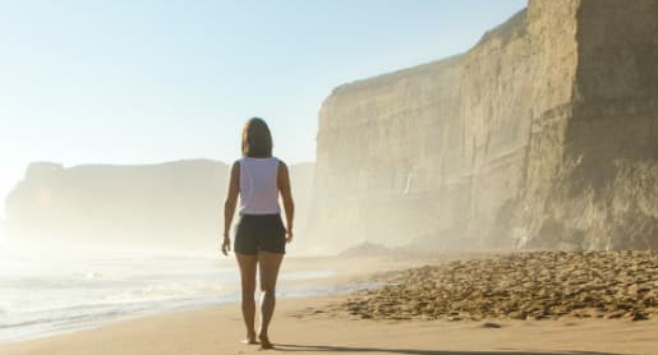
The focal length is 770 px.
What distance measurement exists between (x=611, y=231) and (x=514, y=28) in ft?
80.6

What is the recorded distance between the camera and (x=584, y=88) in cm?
2919

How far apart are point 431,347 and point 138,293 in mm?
12164

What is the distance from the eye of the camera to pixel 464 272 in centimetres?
1494

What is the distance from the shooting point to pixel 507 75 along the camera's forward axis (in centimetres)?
4729

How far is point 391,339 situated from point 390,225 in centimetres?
6137

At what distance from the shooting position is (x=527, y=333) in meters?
6.04

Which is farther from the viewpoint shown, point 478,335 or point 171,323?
point 171,323

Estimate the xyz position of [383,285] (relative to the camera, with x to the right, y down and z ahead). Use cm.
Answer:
(100, 195, 1387)

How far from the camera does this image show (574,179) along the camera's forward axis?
29.7m

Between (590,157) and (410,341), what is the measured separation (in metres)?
25.2

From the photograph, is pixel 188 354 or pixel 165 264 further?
pixel 165 264

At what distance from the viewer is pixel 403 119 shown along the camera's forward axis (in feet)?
224

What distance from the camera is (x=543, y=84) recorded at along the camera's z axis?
34074 mm

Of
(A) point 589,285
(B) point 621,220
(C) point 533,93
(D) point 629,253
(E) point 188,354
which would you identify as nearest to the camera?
(E) point 188,354

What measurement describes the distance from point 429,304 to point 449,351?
358 centimetres

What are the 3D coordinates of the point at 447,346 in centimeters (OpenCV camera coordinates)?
(86, 122, 552)

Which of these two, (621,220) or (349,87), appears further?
(349,87)

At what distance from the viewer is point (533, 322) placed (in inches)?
265

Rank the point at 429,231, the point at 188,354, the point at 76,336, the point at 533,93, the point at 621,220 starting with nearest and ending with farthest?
the point at 188,354 < the point at 76,336 < the point at 621,220 < the point at 533,93 < the point at 429,231

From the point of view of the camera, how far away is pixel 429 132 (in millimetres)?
64843

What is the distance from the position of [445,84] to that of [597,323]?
5882 centimetres

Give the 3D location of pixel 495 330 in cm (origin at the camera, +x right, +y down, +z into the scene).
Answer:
(139, 127, 638)
